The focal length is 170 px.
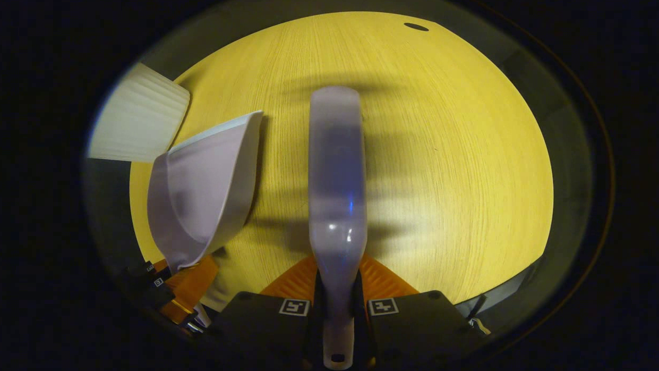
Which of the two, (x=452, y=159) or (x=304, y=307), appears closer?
(x=304, y=307)

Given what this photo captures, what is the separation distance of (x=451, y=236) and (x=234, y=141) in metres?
0.25

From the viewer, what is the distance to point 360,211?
0.10m

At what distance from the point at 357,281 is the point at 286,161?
126mm

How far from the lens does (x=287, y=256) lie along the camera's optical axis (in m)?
0.15

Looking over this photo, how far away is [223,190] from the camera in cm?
15.8

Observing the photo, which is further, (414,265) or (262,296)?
(414,265)

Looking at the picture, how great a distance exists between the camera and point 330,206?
3.75 inches

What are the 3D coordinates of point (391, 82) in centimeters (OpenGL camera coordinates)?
(6.4, 12.4, -13.9)

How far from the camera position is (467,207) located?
0.397 ft

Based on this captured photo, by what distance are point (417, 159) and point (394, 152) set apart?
0.071ft

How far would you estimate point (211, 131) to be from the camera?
0.17 metres

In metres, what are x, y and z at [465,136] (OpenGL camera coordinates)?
(0.137, 0.057, -0.124)

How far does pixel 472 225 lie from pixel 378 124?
0.15 m

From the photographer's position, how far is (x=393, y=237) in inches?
5.28

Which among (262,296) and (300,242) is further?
(300,242)

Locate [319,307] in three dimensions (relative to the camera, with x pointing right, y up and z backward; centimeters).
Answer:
(-0.6, -7.0, -6.5)

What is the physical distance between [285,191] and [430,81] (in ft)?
0.69

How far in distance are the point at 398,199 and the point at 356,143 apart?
6.9 centimetres

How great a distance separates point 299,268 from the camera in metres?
0.11

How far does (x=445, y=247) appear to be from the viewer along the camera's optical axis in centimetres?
12.3

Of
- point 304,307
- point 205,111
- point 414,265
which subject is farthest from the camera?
point 205,111

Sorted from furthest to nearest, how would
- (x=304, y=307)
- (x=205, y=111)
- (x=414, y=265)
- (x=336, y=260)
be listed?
(x=205, y=111) → (x=414, y=265) → (x=336, y=260) → (x=304, y=307)
